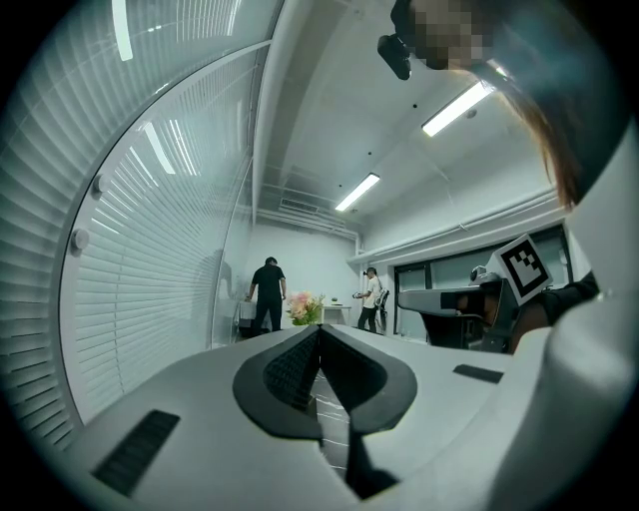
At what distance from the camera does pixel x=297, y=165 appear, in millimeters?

Approximately 2785 millimeters

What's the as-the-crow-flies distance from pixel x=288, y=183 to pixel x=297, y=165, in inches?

Approximately 24.3 inches

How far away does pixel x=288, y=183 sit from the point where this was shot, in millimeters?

Approximately 3317 millimeters

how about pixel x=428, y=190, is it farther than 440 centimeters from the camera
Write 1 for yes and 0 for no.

0

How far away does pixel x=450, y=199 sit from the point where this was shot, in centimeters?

Approximately 221.3 centimeters

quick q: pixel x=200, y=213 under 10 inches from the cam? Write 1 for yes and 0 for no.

0

